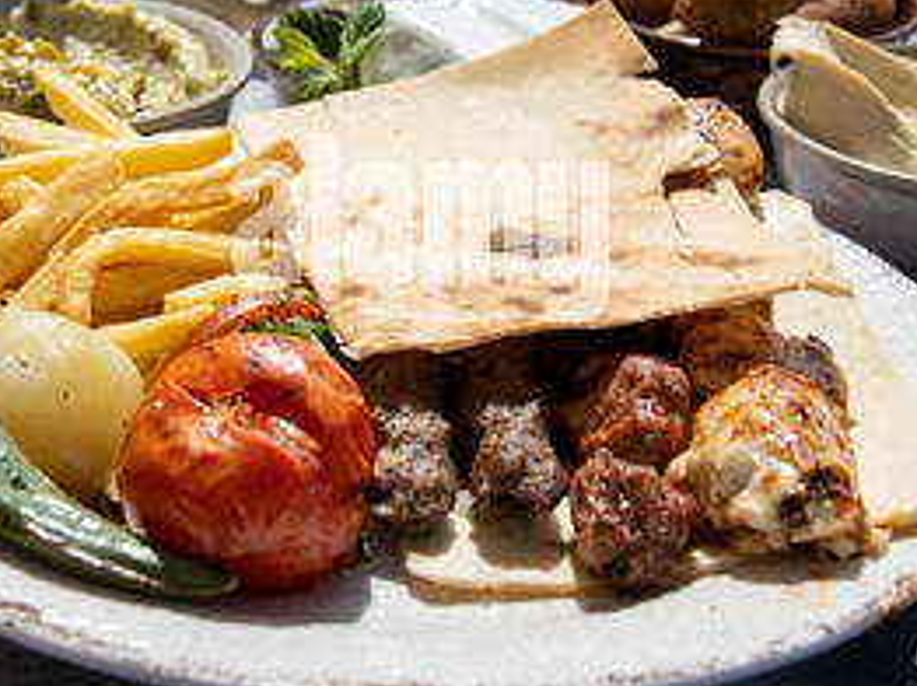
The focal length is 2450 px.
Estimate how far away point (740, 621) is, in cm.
55.2
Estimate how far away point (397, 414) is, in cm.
60.5
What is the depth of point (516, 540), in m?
0.590
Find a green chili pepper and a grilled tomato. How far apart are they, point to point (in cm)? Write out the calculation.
Green chili pepper: pixel (50, 509), depth: about 56.9 cm
Grilled tomato: pixel (250, 460), depth: about 56.4 cm
Offset in the image plane: about 4.8 cm
Depth offset = 56.9 - 56.4 = 0.5 cm
Distance = sqrt(offset in the image plane^2 + depth offset^2) = sqrt(4.8^2 + 0.5^2) = 4.8 cm
